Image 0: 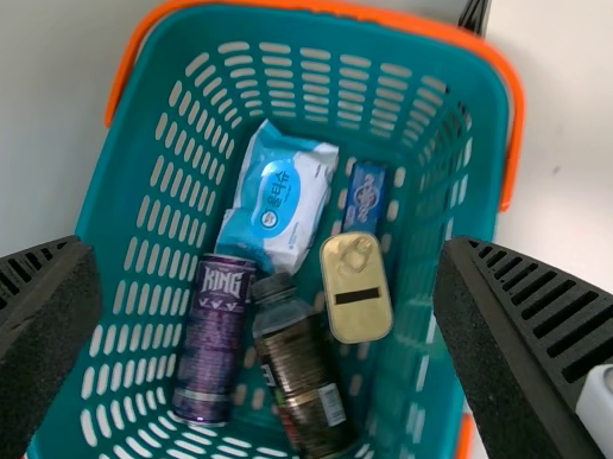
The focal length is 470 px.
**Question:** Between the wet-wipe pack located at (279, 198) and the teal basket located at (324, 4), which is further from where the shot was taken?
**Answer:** The wet-wipe pack.

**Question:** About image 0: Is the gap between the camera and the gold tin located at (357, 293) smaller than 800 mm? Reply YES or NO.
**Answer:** YES.

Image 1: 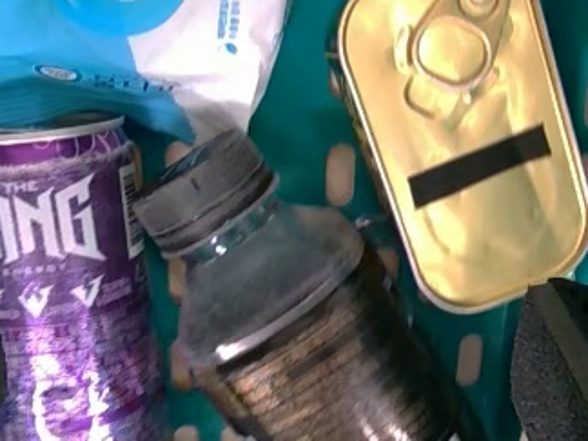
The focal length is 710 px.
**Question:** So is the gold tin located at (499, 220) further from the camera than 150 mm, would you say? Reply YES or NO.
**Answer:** YES.

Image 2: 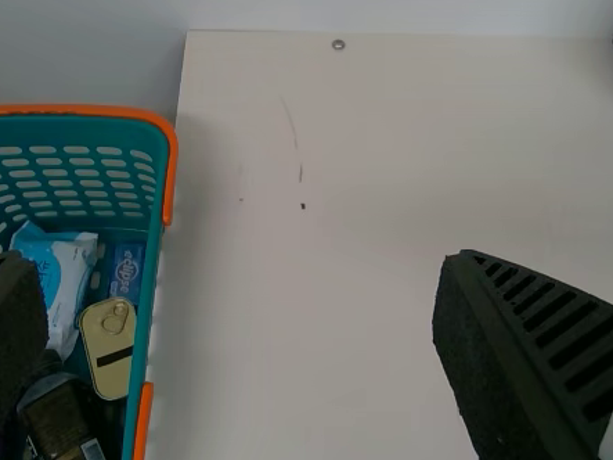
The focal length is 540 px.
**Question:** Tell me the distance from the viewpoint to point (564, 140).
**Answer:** 553 mm.

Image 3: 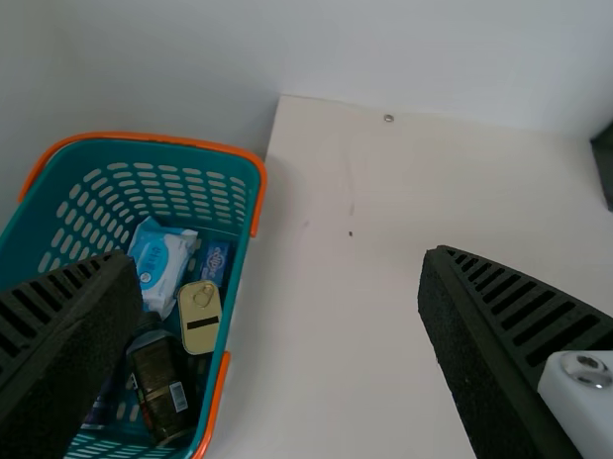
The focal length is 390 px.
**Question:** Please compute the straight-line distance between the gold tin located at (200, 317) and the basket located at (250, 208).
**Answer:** 191 mm.

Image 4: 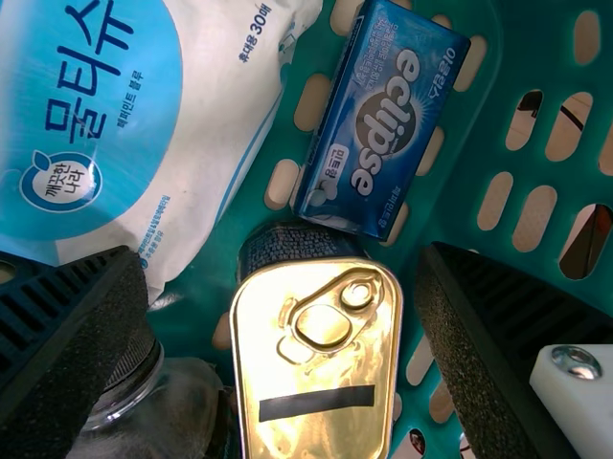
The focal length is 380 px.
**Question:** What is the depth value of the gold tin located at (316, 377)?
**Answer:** 131 mm.

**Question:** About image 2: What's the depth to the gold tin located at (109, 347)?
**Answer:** 526 mm.

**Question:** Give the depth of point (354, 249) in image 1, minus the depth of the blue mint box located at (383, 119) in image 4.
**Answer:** 71 mm.

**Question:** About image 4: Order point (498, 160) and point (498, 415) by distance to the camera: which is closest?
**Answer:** Point (498, 415).

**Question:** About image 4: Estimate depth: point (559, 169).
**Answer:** 117 mm.

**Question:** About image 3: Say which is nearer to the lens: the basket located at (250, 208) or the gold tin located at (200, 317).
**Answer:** The basket.

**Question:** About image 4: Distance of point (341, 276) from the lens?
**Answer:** 118 mm.

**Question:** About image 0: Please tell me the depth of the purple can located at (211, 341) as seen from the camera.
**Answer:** 424 mm.

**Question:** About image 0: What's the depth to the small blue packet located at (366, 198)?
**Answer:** 471 mm.

